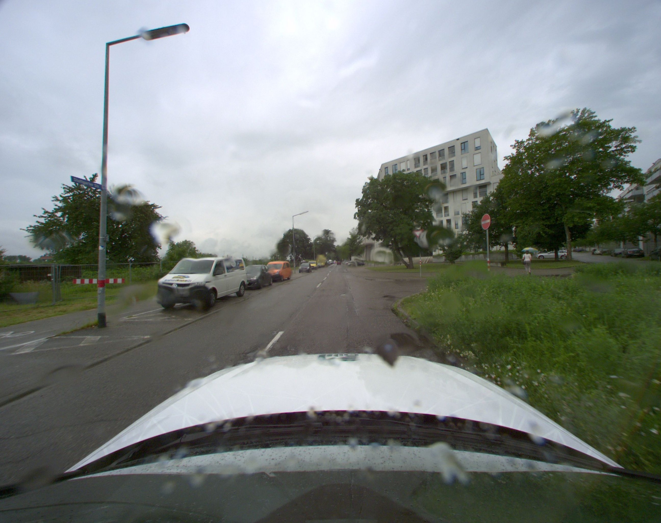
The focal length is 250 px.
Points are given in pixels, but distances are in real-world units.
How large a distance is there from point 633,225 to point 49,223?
6869 cm

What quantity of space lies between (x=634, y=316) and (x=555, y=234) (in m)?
35.4

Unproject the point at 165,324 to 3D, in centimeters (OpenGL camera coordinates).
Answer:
(-475, -178, -694)

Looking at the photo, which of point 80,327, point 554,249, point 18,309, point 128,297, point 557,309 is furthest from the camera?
point 554,249

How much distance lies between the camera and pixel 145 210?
101ft

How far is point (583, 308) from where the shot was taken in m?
3.27

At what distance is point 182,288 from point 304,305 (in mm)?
4398

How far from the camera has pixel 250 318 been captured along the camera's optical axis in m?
7.19

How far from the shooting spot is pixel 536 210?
30257 mm

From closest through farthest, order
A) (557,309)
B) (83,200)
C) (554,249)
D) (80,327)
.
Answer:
(557,309)
(80,327)
(83,200)
(554,249)

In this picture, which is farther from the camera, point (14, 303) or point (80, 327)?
point (14, 303)

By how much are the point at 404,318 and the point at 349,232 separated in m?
57.8

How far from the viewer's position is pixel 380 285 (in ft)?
48.8

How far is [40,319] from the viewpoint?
7.84m

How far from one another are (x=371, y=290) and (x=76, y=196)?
33080 millimetres

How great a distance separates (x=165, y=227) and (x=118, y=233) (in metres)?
5.88

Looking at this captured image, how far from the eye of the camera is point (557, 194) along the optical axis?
83.1 feet

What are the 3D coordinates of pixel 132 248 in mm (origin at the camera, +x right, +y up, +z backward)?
(-23977, 1345, -29222)

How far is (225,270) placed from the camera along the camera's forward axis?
35.8 feet

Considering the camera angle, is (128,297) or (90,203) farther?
(90,203)

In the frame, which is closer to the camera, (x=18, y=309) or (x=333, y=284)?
(x=18, y=309)

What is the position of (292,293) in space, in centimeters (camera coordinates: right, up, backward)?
(-215, -169, -1257)

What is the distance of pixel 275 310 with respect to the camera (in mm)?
8324
